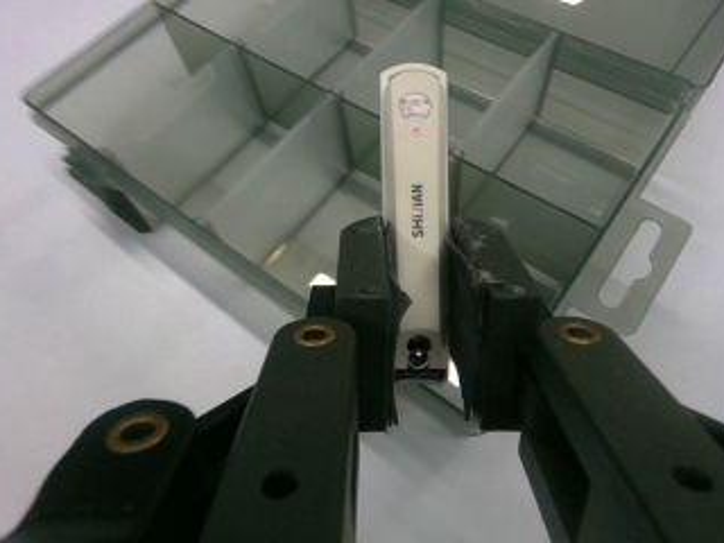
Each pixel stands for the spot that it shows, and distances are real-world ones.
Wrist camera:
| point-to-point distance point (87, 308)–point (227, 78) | 10.1 centimetres |
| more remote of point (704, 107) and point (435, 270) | Point (704, 107) |
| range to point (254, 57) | 17.8 centimetres |
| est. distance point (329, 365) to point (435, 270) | 3.7 centimetres |
